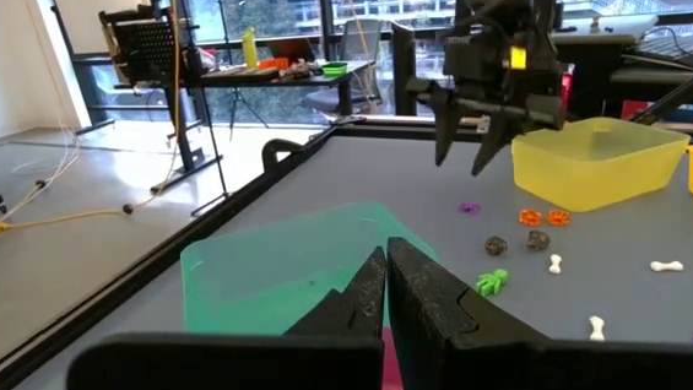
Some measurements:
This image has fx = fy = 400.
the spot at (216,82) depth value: 2.2m
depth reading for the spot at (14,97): 3.8m
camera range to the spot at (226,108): 3.7m
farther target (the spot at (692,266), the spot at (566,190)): The spot at (566,190)
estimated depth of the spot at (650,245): 0.4m
